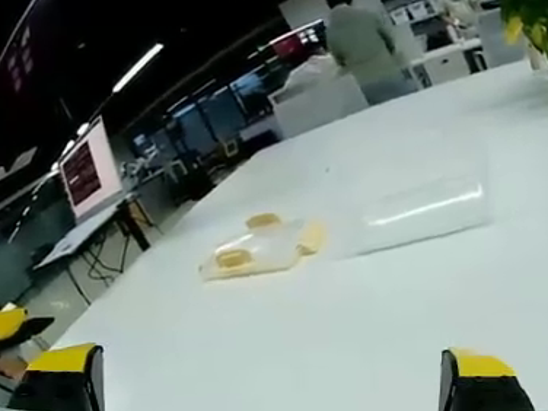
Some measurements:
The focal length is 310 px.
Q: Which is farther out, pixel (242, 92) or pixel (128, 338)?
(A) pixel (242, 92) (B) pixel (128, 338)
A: (A) pixel (242, 92)
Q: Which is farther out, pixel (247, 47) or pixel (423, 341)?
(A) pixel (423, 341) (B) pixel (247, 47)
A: (B) pixel (247, 47)
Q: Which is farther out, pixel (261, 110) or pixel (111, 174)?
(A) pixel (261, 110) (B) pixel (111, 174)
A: (A) pixel (261, 110)
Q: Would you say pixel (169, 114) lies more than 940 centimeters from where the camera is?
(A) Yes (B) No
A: (B) No
